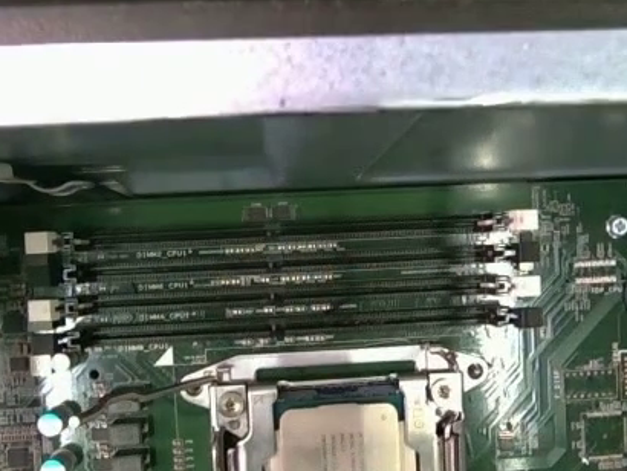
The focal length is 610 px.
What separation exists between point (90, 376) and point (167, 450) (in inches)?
1.38

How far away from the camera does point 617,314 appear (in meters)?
0.209

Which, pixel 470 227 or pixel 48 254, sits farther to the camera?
pixel 470 227

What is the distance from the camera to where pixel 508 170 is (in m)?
0.189

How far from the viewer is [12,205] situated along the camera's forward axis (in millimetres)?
198

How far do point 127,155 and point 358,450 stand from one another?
11.6 centimetres

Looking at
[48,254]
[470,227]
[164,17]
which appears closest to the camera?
[164,17]

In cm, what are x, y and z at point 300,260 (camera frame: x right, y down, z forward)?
(-0.4, 0.9, 20.1)

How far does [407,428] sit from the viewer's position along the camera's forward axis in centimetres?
19.6

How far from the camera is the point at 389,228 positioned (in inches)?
7.97

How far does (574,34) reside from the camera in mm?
55

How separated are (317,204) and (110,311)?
0.076 m

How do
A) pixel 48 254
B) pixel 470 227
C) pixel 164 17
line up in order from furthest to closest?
pixel 470 227, pixel 48 254, pixel 164 17

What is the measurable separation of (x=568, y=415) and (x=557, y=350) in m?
0.023

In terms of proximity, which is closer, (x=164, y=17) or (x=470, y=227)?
(x=164, y=17)

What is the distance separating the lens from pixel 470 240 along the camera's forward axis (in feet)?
0.665

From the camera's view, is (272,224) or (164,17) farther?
(272,224)

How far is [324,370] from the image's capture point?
0.653 feet

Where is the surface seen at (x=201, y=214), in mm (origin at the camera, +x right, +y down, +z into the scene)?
(-37, -7, 201)

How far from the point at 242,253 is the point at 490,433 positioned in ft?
0.344

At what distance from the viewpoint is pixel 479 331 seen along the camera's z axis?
0.205 meters

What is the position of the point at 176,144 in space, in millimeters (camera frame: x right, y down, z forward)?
(-31, -20, 137)

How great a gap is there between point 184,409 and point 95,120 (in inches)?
6.43
